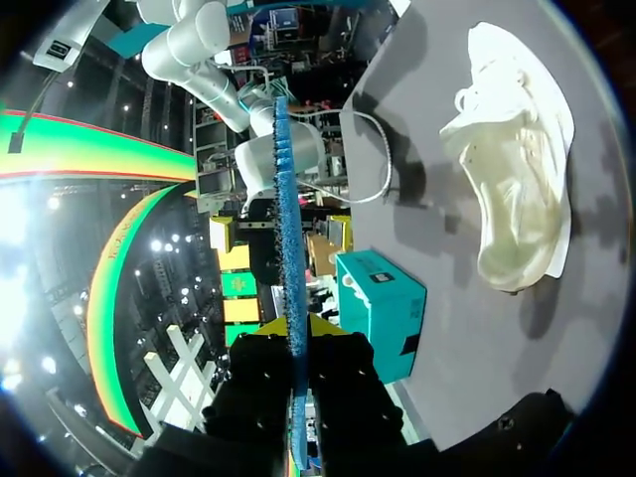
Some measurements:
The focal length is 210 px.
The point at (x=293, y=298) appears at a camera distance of 0.070 meters.
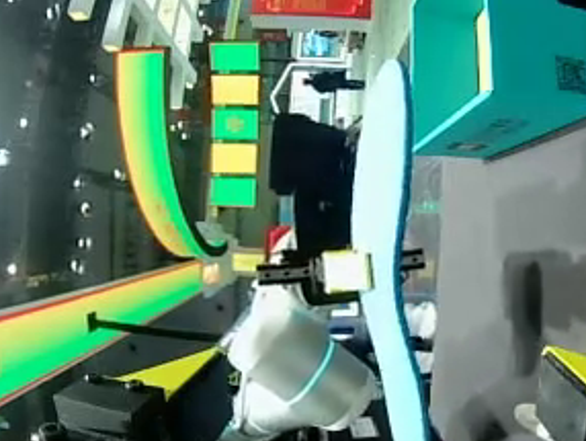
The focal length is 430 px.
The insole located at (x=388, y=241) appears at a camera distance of 0.226 meters.
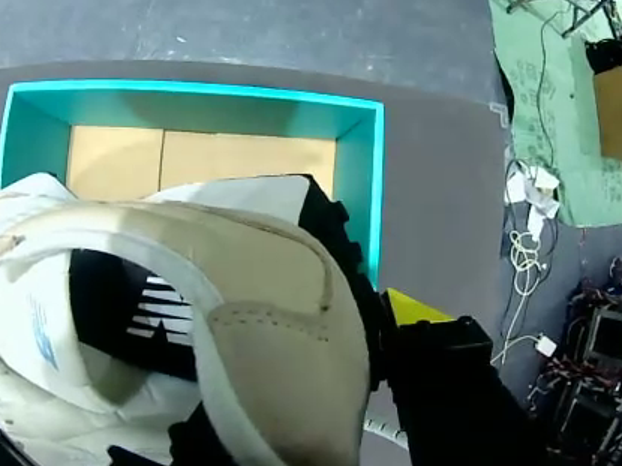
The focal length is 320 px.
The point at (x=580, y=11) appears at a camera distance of 1.247 meters.
